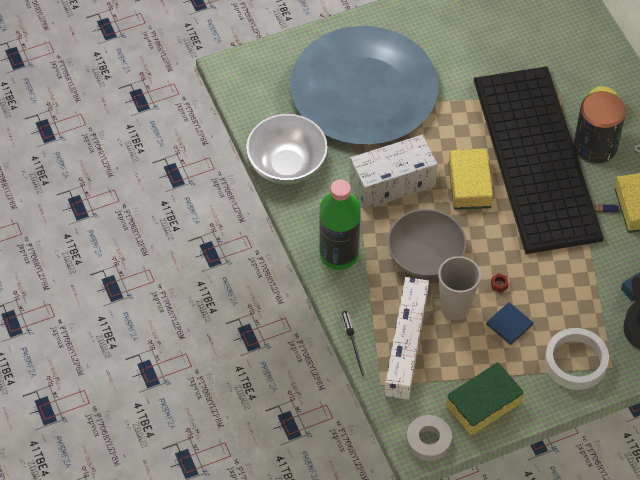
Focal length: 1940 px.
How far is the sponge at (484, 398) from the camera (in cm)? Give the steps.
Actual size ≈ 10.7 cm
Edge pixels: (456, 417), (513, 379)
Size in the image = sqrt((513 - 456)^2 + (417 - 379)^2) = 69 px
Distance from the camera = focal length * actual size / size in the image = 1940 * 10.7 / 69 = 300.8 cm
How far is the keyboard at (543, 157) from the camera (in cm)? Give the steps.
Actual size ≈ 13.1 cm
Edge pixels: (501, 170), (574, 148)
Size in the image = sqrt((574 - 501)^2 + (170 - 148)^2) = 76 px
Distance from the camera = focal length * actual size / size in the image = 1940 * 13.1 / 76 = 334.4 cm
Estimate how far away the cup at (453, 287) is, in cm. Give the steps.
Actual size ≈ 5.7 cm
Edge pixels: (440, 289), (477, 286)
Size in the image = sqrt((477 - 440)^2 + (289 - 286)^2) = 37 px
Distance from the camera = focal length * actual size / size in the image = 1940 * 5.7 / 37 = 298.9 cm
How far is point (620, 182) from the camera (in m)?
3.178
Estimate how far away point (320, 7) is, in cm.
434.1
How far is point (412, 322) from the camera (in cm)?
302.3
